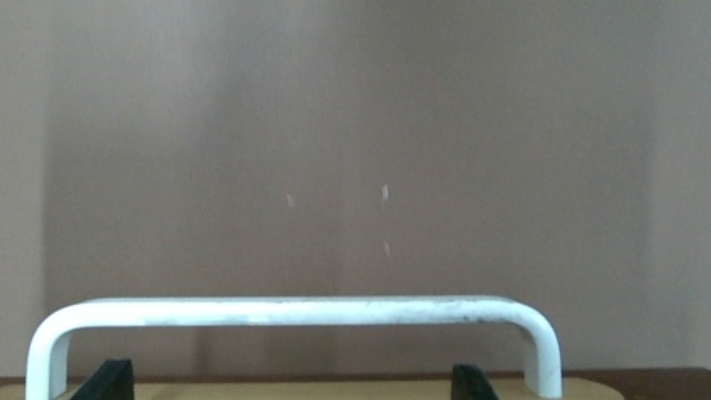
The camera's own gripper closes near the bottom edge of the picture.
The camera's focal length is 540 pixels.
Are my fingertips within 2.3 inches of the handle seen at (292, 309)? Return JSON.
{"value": true}
